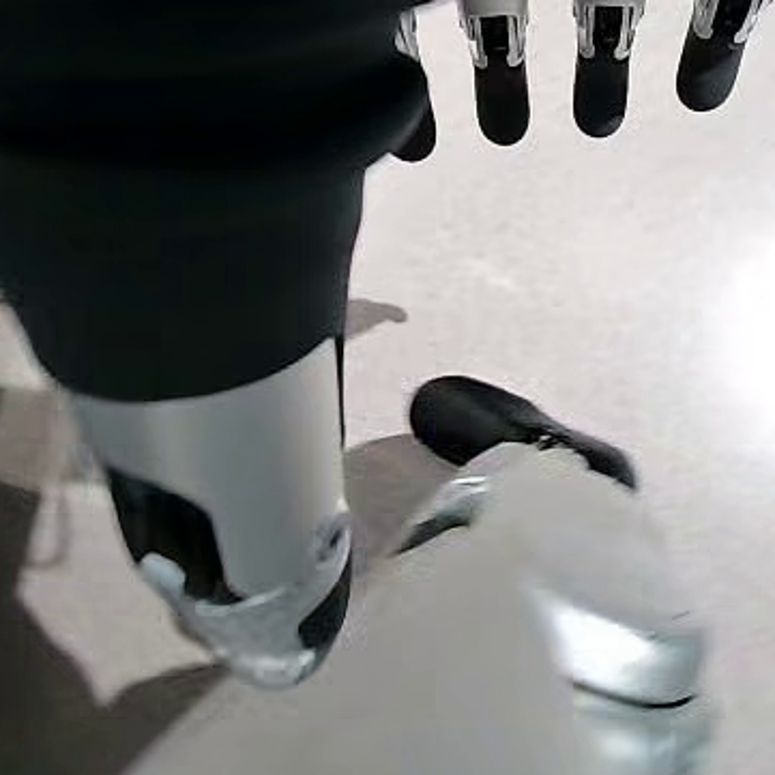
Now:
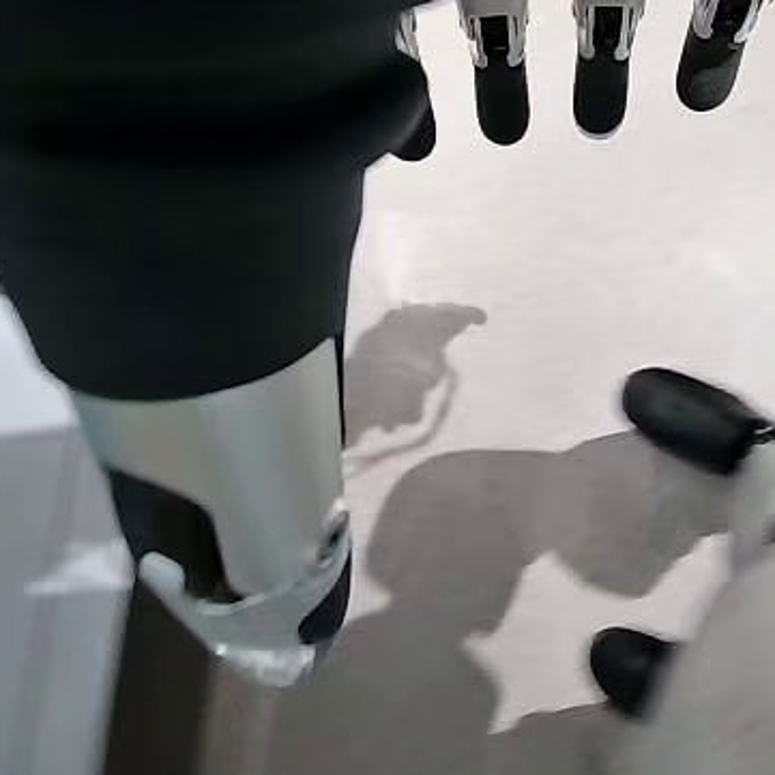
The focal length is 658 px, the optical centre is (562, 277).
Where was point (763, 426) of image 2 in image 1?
[545, 432]
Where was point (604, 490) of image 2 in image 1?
[388, 500]
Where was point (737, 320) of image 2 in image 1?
[534, 326]
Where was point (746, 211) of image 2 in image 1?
[549, 216]
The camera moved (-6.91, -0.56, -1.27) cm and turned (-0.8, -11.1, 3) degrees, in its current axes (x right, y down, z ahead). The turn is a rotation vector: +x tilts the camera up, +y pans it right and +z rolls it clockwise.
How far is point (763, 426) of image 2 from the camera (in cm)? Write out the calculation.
Same point in image 1: (545, 432)
Lens distortion: small
With the camera's turn undone = (545, 432) rotated by (0.8, 11.1, -3) degrees = (681, 422)
Shift in x = 681 - 763 = -82 px
Pixels from centre = 681 - 562 = 119 px
Depth = (focal length × move right - pixels from centre × move ahead) / shift = (658 × (-6.91) - 119 × (-1.27)) / (-82) = (-4546.78 - (-151.13)) / (-82) = -4395.65 / (-82) = 53.6 cm
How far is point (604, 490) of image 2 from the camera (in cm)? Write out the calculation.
Same point in image 1: (388, 500)
Lens distortion: small
With the camera's turn undone = (388, 500) rotated by (0.8, 11.1, -3) degrees = (531, 489)
Shift in x = 531 - 604 = -73 px
Pixels from centre = 531 - 562 = -31 px
Depth = (focal length × move right - pixels from centre × move ahead) / shift = (658 × (-6.91) - (-31) × (-1.27)) / (-73) = (-4546.78 - 39.37) / (-73) = -4586.15 / (-73) = 62.8 cm
